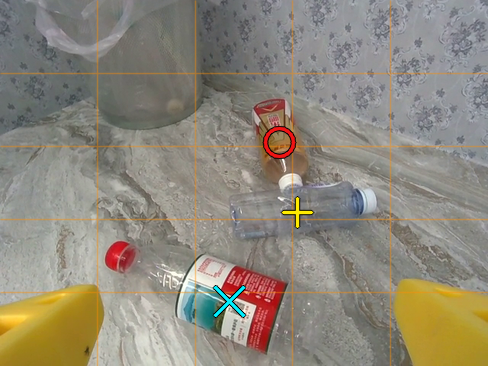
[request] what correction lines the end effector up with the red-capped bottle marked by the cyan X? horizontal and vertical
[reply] Left: 15 mm, down: 133 mm
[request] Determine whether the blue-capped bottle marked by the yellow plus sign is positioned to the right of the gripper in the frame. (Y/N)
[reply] Y
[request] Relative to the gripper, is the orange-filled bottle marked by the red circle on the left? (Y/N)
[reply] N
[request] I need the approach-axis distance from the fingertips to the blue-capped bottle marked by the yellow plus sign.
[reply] 237 mm
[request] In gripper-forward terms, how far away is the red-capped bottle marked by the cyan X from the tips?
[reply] 122 mm
